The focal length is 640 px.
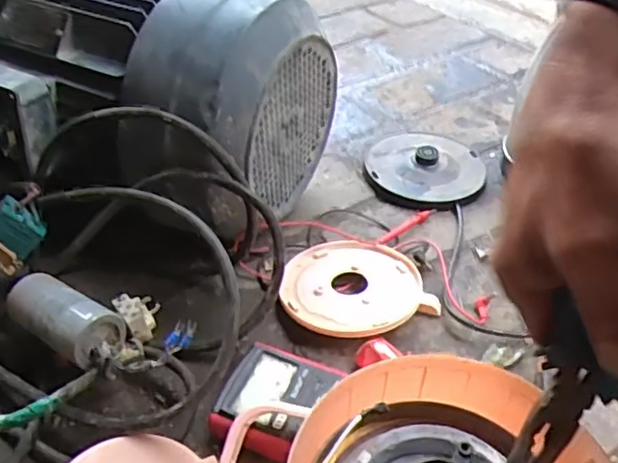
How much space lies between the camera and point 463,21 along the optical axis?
4.044 feet

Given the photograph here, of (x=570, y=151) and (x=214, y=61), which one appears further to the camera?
(x=214, y=61)

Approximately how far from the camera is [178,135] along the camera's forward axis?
21.93 inches

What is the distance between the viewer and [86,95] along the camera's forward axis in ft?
2.004

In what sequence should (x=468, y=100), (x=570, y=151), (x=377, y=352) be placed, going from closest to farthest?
(x=570, y=151)
(x=377, y=352)
(x=468, y=100)

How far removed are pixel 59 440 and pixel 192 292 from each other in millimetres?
190

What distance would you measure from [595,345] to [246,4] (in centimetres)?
45.3

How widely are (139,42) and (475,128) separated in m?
0.541

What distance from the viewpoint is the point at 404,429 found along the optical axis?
0.321 meters

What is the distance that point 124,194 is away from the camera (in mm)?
552

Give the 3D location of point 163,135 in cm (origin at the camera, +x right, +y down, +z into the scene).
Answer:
(-12.8, -8.4, 56.3)

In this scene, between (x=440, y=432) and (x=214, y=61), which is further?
(x=214, y=61)

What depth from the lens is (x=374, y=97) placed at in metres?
1.006

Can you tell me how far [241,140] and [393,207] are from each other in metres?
0.274

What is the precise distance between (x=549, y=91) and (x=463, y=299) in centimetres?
43.4

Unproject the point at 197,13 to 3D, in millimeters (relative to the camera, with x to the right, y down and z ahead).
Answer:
(-103, -201, 592)

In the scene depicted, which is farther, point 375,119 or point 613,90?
point 375,119

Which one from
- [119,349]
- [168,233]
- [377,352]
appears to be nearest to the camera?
[119,349]

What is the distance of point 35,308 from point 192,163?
18.2 centimetres

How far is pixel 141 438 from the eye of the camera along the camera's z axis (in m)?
0.487

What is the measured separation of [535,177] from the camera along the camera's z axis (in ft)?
0.821

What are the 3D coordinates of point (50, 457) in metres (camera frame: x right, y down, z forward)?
(-0.205, 0.179, 0.507)

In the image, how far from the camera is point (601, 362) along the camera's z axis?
0.884ft
